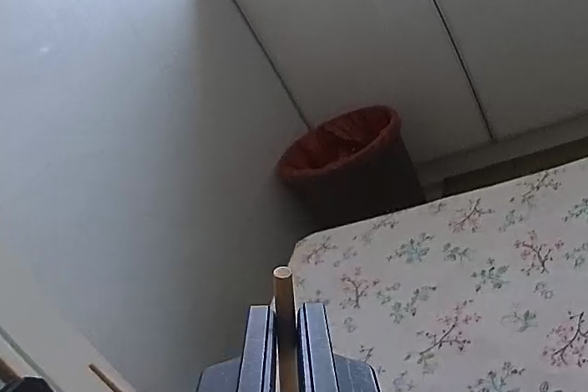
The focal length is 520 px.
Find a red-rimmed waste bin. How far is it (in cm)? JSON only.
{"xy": [348, 168], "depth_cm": 91.0}
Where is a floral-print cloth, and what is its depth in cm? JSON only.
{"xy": [552, 308], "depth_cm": 39.9}
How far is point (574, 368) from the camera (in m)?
0.341
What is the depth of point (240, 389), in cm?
9.2
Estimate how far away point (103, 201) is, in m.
0.662
